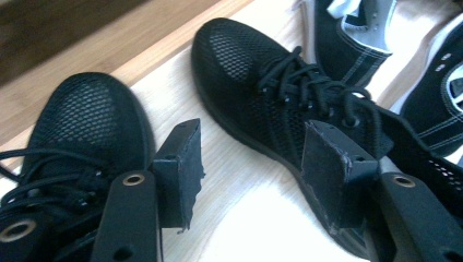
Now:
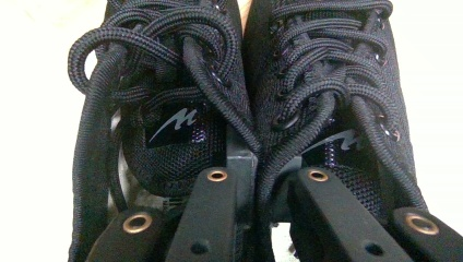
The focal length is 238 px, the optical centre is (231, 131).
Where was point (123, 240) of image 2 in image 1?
on the gripper
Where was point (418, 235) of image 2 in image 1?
on the gripper
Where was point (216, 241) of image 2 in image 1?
on the gripper
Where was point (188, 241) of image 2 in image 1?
on the gripper
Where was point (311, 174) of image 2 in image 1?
on the gripper
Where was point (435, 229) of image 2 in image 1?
on the gripper
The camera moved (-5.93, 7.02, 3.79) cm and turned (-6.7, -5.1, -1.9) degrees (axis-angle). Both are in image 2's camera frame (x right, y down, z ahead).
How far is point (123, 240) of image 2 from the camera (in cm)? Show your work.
Same point in image 1: it moves with the camera, so can't triangulate
Estimated depth ≈ 5.5 cm
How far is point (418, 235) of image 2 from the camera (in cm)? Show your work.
Same point in image 1: it moves with the camera, so can't triangulate
Estimated depth ≈ 5.5 cm
